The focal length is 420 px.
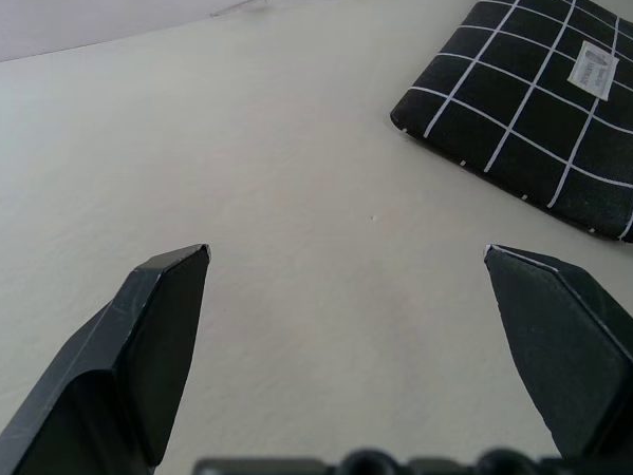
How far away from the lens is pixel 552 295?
0.077 metres

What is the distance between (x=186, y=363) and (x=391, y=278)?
0.393ft

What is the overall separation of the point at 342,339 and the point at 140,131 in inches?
5.57

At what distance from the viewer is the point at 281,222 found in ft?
0.639

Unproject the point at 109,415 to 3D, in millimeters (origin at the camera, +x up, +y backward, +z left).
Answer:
(-27, -62, 31)

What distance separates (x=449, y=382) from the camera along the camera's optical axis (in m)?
0.162

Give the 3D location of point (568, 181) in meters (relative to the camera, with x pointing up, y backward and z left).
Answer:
(0.031, -0.234, -0.140)

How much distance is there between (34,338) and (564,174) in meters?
0.264

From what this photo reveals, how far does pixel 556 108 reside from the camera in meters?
0.259

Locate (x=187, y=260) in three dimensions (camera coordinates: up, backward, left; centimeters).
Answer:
(-0.5, -8.9, 2.7)

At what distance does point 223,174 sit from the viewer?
8.00 inches

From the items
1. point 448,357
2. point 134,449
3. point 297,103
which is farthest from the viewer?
point 297,103

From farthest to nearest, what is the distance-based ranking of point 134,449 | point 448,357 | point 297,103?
1. point 297,103
2. point 448,357
3. point 134,449

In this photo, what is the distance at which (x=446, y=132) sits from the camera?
236 mm

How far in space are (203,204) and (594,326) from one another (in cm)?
16.0

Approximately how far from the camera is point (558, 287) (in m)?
0.076

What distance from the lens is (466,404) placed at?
157 millimetres

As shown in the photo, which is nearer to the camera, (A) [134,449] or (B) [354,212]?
(A) [134,449]

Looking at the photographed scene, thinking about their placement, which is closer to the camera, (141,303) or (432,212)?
(141,303)

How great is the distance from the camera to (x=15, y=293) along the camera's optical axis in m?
0.156

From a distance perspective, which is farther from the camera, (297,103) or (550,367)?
(297,103)

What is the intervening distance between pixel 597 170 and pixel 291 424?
8.65 inches

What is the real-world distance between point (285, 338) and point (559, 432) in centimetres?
10.6
